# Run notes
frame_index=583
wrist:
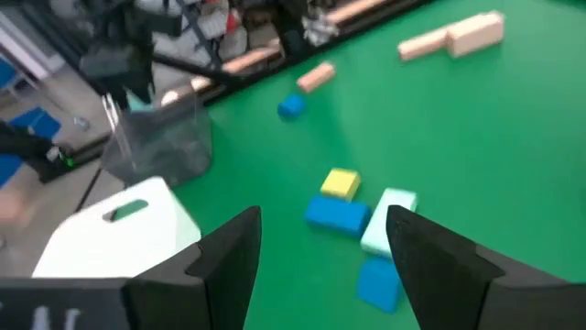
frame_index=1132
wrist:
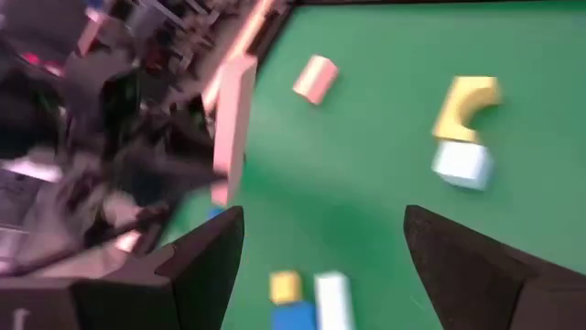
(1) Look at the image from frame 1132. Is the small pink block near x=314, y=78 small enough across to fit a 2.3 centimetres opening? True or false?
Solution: false
